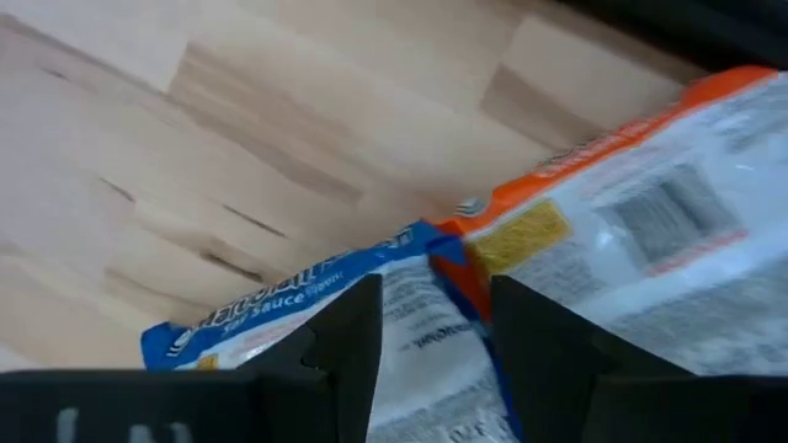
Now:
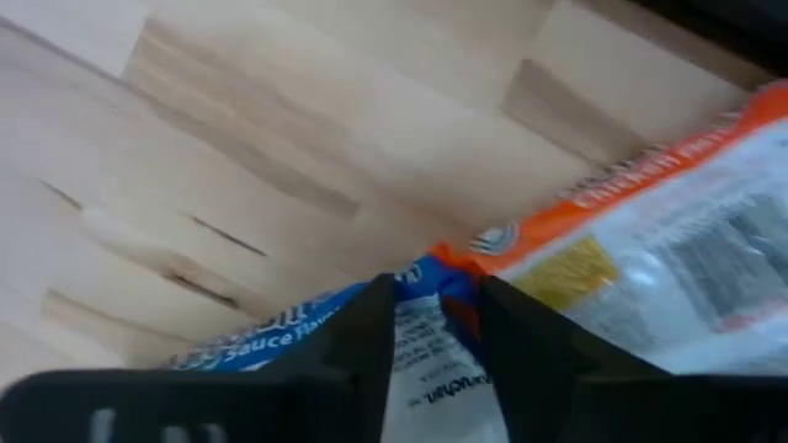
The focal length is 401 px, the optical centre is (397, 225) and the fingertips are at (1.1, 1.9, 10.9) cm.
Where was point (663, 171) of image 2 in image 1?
[609, 148]
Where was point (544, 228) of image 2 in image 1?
[512, 195]
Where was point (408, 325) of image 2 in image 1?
[397, 283]
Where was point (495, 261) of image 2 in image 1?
[471, 222]
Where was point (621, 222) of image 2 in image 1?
[573, 188]
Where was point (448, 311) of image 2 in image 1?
[436, 269]
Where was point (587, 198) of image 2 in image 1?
[547, 170]
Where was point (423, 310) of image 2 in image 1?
[413, 268]
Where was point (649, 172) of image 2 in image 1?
[599, 149]
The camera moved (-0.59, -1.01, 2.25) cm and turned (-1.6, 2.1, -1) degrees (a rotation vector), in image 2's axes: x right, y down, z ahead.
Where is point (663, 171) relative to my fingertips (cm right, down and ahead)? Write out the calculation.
Same point in image 1: (609, 148)
Lens distortion: small
With the camera's turn undone = (609, 148) rotated by (1.6, -2.1, 1) degrees = (593, 141)
Disparity in x = 593 - 663 = -70 px
Pixels from centre = 593 - 397 = 196 px
Depth = (focal length * move right - pixels from centre * move ahead) / disparity = (401 * (-0.59) - 196 * 2.25) / (-70) = (-236.59 - 441) / (-70) = -677.59 / (-70) = 9.7 cm
Right of the camera = (x - centre x) * depth / focal length = (663 - 397) * 9.7 / 401 = 6.4 cm
Down from the camera = (y - centre y) * depth / focal length = (171 - 225) * 9.7 / 401 = -1.3 cm
From the fingertips = (right, down, depth) - fingertips = (6.4, -1.3, 9.7) - (1.1, 1.9, 10.9) = (5.3, -3.2, -1.2) cm
Between the fingers? no
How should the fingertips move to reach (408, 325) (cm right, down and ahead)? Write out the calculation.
Same point in image 1: (397, 283)
Lens distortion: small
With the camera's turn undone = (397, 283) rotated by (1.6, -2.1, 1) degrees = (381, 272)
Disparity in y = 272 - 325 = -53 px
Pixels from centre = 272 - 225 = 47 px
Depth = (focal length * move down - pixels from centre * move ahead) / disparity = (401 * (-1.01) - 47 * 2.25) / (-53) = (-405.01 - 105.75) / (-53) = -510.76 / (-53) = 9.6 cm
Right of the camera = (x - centre x) * depth / focal length = (408 - 397) * 9.6 / 401 = 0.3 cm
Down from the camera = (y - centre y) * depth / focal length = (325 - 225) * 9.6 / 401 = 2.4 cm
From the fingertips = (right, down, depth) - fingertips = (0.3, 2.4, 9.6) - (1.1, 1.9, 10.9) = (-0.8, 0.5, -1.3) cm
Between the fingers? yes
